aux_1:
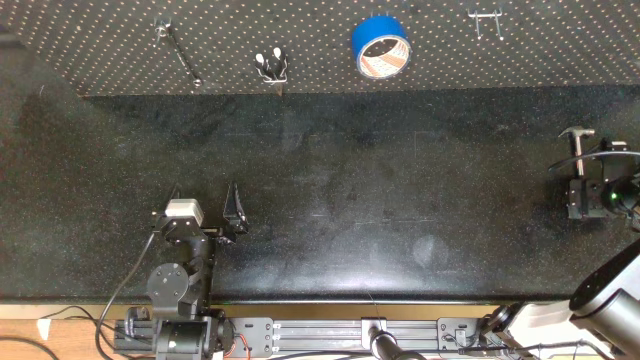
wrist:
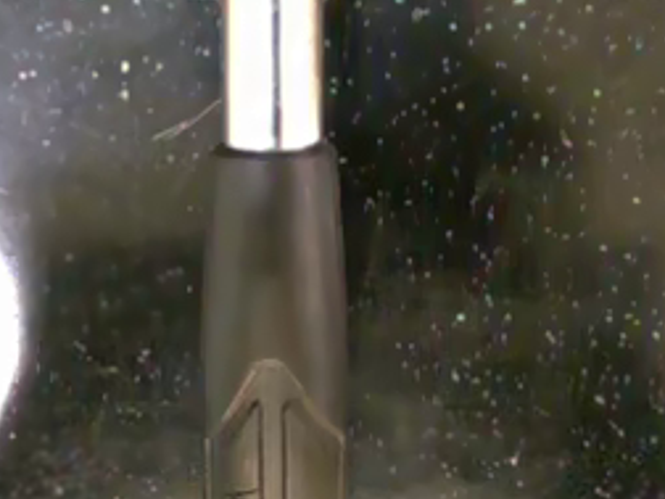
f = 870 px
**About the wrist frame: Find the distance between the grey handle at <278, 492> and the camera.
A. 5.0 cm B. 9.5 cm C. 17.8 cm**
B.

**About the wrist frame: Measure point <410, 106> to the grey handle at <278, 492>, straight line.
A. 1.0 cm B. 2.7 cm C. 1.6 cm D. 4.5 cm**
D.

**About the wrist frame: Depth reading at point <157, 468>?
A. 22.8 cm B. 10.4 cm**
B.

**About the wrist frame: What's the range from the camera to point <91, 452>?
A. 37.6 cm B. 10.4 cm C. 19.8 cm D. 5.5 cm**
B.

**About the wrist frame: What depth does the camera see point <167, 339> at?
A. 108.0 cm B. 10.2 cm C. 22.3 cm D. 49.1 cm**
B.

